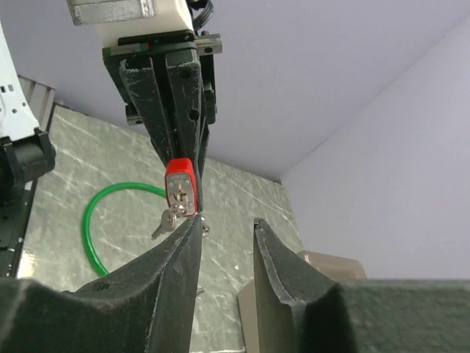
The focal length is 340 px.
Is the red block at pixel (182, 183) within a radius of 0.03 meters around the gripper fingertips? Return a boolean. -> false
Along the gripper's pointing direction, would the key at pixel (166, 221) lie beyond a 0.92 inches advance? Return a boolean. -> true
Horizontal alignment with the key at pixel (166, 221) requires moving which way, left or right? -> For the key at pixel (166, 221), it's left.
